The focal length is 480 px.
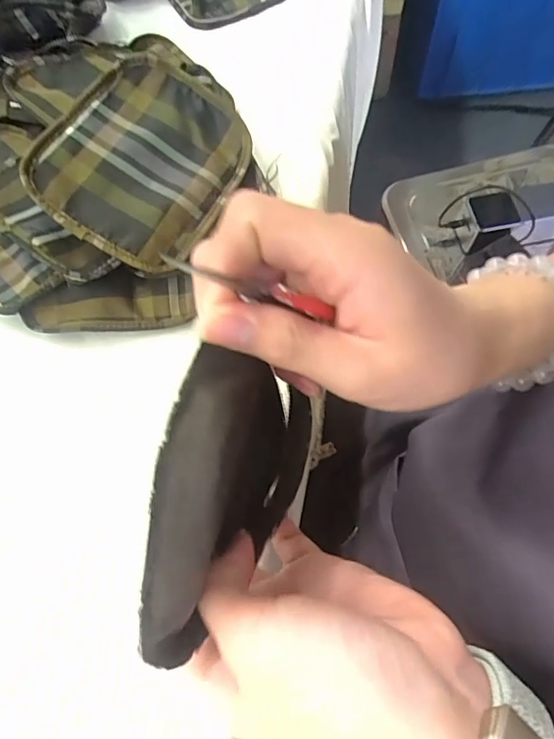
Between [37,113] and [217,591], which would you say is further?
[37,113]

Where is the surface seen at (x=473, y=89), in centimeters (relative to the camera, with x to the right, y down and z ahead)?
(58.1, -83.0, 141.8)

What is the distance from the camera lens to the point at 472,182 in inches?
25.95

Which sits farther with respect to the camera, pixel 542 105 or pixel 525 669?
pixel 542 105

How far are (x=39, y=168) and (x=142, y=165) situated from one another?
6.4 cm

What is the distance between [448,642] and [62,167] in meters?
0.330

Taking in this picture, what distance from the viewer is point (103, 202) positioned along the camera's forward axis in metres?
0.309

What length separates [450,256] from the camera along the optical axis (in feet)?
2.175

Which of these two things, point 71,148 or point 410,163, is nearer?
point 71,148

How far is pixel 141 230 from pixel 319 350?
0.636 ft

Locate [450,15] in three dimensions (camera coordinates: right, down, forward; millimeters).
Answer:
(445, -905, 1226)

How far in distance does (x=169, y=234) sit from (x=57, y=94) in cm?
14.4

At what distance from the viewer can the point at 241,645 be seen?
160 mm

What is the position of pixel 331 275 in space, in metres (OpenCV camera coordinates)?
(0.018, -0.031, 0.159)

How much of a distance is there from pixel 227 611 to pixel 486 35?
1611 mm

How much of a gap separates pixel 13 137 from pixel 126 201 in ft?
0.426

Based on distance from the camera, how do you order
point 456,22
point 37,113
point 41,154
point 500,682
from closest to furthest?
point 500,682 → point 41,154 → point 37,113 → point 456,22

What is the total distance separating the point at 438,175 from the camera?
672 mm

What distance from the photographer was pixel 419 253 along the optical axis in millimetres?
728

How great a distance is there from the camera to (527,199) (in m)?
0.591

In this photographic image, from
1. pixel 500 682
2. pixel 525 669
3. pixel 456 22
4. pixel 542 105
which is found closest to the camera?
pixel 500 682

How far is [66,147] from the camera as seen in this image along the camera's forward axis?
30.8cm

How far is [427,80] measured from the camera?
1384 mm
